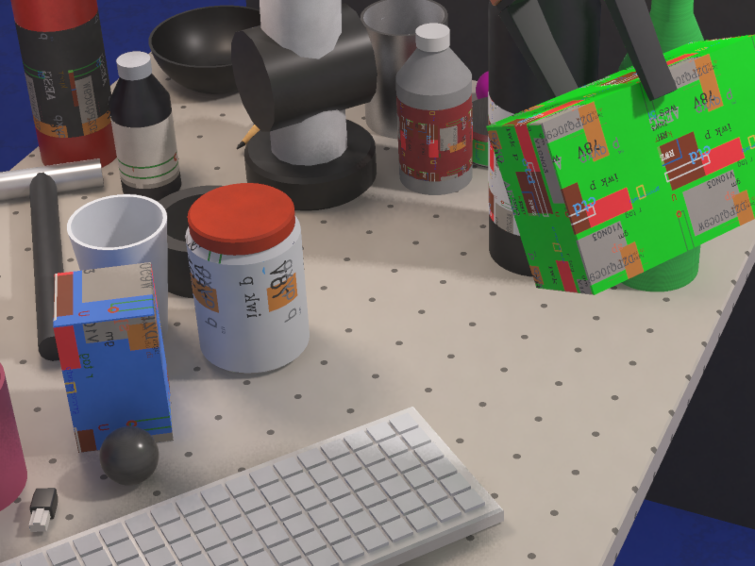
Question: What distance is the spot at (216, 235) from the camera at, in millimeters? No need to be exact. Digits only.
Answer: 1192

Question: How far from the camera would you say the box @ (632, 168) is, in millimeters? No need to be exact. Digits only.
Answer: 929

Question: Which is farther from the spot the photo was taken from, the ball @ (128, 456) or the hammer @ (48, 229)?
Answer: hammer

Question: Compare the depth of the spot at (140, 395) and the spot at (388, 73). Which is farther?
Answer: spot at (388, 73)

